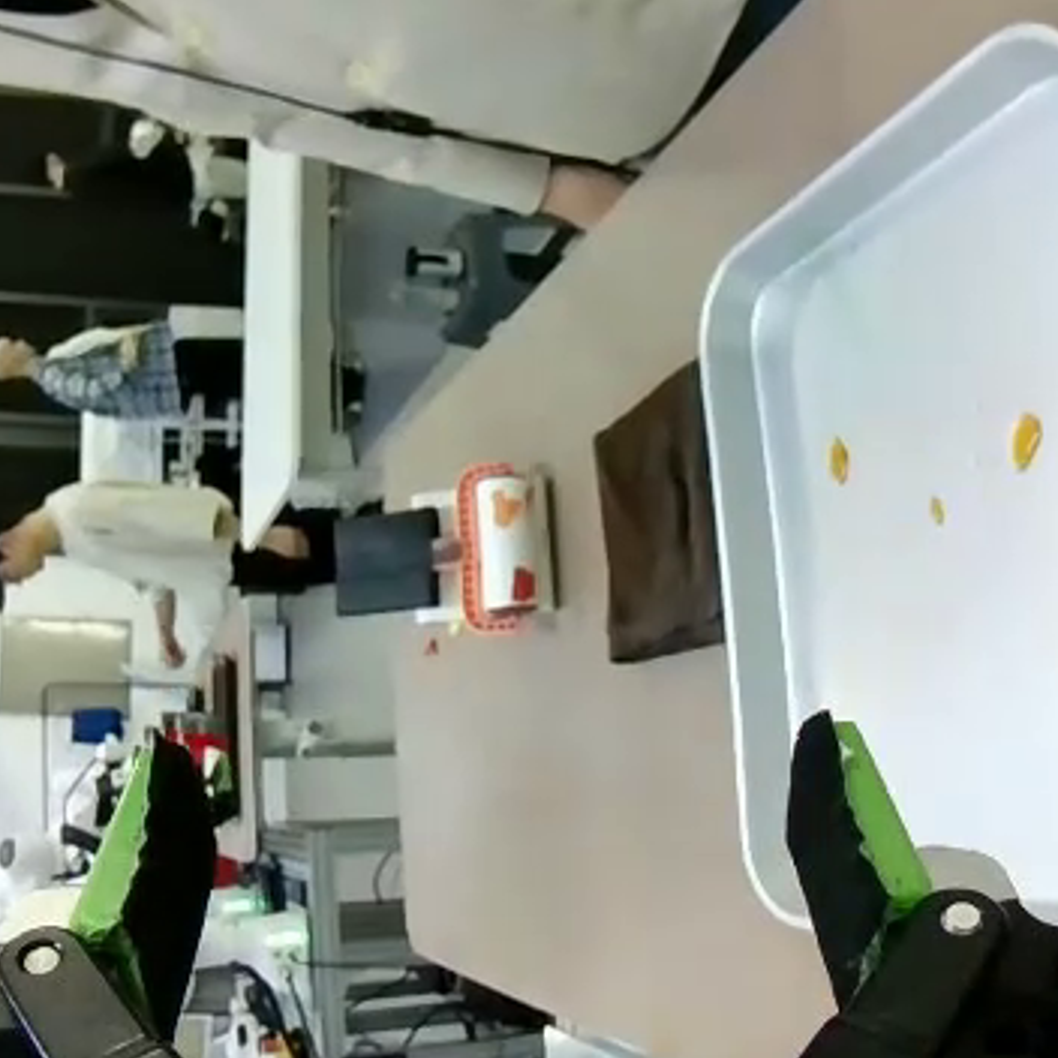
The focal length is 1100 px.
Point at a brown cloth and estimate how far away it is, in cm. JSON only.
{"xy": [650, 455], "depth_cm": 69.5}
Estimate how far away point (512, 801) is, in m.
0.908
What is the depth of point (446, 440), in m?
1.117
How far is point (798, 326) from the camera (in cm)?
56.4
